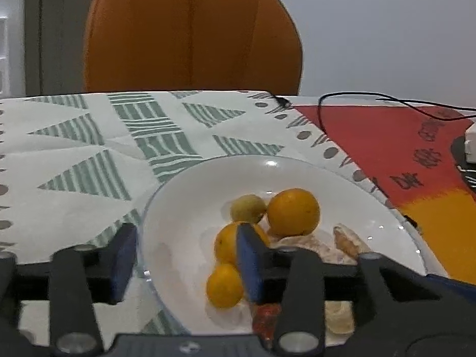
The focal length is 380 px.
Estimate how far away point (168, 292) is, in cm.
20.1
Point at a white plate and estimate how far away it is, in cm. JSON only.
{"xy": [187, 211], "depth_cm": 27.6}
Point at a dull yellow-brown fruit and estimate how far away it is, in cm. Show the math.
Pixel: (249, 207)
Edge pixels: (230, 206), (265, 210)
Size in pixels = √((265 − 230)² + (210 − 206)²) = 35 px
Actual size ≈ 2.8 cm
Distance = focal length × actual size / size in pixels = 380 × 2.8 / 35 = 30.4 cm
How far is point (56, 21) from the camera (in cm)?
150.0
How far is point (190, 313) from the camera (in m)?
0.20
